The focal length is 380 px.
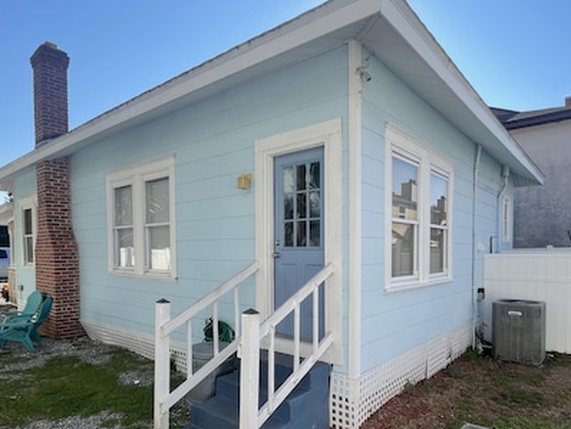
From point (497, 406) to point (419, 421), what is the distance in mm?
1031

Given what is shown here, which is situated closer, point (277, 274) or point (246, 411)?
point (246, 411)

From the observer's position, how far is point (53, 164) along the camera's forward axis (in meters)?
7.57

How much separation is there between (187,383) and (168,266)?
262 cm

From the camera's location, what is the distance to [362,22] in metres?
3.01

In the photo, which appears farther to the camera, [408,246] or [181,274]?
[181,274]

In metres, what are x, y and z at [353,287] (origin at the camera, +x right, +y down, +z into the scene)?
(0.61, 0.66, 3.22)

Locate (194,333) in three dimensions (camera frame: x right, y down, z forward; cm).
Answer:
(-119, 160, 494)

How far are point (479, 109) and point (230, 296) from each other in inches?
155

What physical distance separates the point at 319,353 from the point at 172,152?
351 cm

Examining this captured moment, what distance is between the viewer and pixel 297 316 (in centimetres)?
297

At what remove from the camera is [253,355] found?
252 centimetres

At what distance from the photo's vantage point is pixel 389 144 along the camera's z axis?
3.82m

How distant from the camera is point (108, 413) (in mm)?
3711

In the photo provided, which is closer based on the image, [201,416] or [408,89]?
[201,416]

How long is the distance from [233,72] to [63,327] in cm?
594

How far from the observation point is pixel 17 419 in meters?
3.68

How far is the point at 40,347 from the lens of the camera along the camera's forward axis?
6.52m

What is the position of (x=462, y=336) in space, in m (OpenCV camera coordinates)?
(2.85, 1.95, 5.55)

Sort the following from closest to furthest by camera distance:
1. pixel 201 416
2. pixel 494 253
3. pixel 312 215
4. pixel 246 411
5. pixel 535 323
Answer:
1. pixel 246 411
2. pixel 201 416
3. pixel 312 215
4. pixel 535 323
5. pixel 494 253

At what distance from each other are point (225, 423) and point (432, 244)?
11.2 feet

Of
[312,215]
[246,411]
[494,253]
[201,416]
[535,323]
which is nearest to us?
[246,411]

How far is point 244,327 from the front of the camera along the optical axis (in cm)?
255
